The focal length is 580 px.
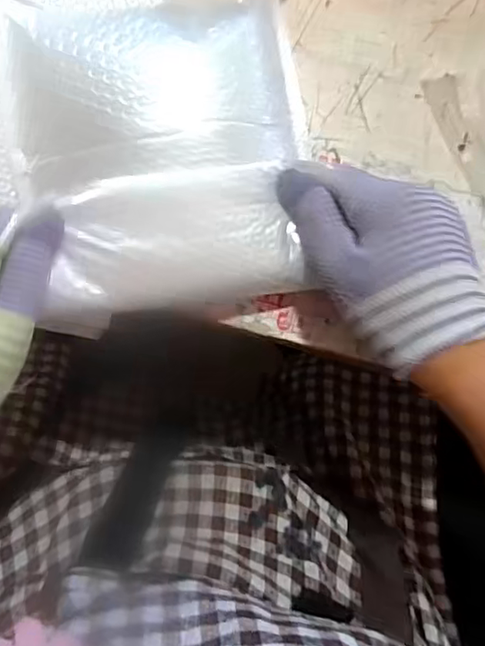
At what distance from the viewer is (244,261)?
0.322 m

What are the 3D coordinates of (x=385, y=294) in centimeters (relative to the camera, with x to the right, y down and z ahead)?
(6.8, -1.6, 29.6)

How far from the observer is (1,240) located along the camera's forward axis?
0.263 metres

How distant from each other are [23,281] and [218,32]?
0.178 meters

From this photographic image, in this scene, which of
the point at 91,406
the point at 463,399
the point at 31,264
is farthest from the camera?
the point at 91,406

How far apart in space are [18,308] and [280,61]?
212 mm

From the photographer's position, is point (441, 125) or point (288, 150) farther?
point (441, 125)

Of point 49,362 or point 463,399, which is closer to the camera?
point 463,399

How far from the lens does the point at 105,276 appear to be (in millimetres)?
302

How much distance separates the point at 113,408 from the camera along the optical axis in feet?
1.756

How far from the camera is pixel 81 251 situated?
0.963 ft

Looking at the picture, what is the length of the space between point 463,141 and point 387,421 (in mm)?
256

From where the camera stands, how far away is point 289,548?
1.291 ft

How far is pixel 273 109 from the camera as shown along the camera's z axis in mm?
329

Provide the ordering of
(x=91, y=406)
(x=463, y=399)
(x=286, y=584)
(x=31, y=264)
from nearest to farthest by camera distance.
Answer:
(x=31, y=264)
(x=463, y=399)
(x=286, y=584)
(x=91, y=406)

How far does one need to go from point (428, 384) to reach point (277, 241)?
10.5cm

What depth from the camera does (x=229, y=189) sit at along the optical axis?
31.4 centimetres

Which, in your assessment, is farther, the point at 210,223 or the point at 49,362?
the point at 49,362

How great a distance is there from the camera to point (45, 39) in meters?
0.301

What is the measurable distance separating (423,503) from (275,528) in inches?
6.31

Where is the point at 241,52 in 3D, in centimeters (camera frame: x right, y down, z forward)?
(0.0, -15.6, 31.6)

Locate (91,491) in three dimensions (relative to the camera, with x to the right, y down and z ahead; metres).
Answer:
(-0.104, 0.111, 0.404)

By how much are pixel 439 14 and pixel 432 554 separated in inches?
15.47
